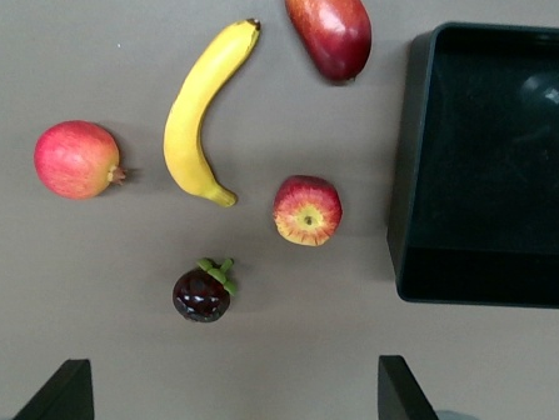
Q: I want to know how far the point at (4, 246) is from the camera.
A: approximately 54.3cm
Q: For the point at (340, 16) and the point at (18, 129), which is farther from the camera?
A: the point at (18, 129)
Q: Which is further off, the point at (365, 388) or the point at (394, 220)?
A: the point at (365, 388)
